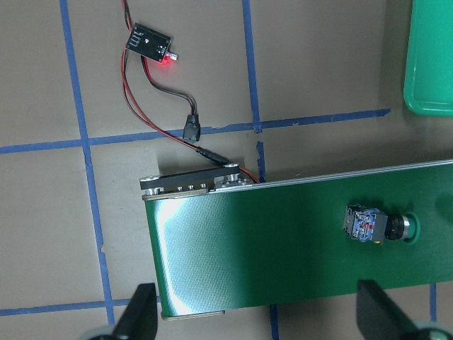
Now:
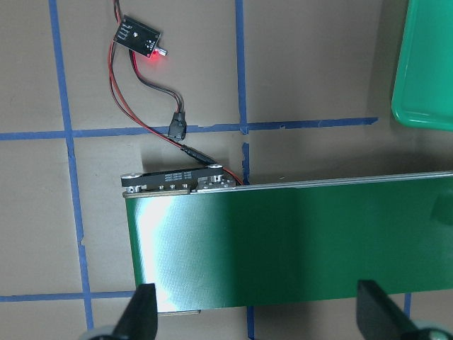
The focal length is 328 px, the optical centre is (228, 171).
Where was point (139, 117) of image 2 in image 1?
[154, 122]
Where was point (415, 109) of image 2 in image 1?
[427, 98]
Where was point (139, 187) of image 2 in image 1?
[158, 189]
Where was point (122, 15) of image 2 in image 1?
[133, 23]
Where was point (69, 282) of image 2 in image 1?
[90, 290]
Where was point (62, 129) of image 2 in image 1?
[79, 137]
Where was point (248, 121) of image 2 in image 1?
[261, 120]
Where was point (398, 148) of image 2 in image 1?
[412, 138]
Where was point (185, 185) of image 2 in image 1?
[204, 185]
